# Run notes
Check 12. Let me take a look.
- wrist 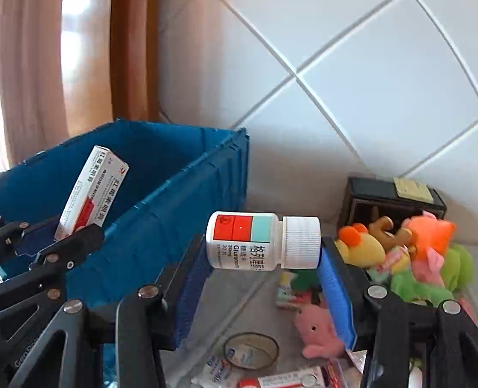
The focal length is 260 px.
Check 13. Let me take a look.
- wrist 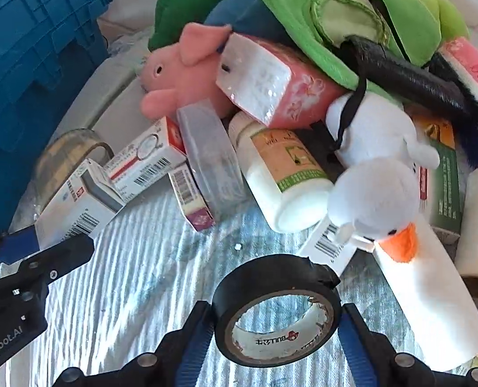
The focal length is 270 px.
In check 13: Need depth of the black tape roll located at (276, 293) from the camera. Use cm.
~9.6 cm
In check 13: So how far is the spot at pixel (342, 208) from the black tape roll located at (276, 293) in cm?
~6.6 cm
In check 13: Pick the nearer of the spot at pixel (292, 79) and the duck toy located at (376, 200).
the duck toy located at (376, 200)
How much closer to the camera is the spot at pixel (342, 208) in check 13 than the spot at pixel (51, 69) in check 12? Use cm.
91.0 cm
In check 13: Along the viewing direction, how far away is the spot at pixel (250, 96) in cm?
~20.3 cm
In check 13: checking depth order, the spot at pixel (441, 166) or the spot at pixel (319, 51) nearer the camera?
the spot at pixel (319, 51)
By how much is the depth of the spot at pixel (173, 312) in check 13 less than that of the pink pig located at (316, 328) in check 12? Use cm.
21.3 cm
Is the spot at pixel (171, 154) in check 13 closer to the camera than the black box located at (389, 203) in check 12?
yes
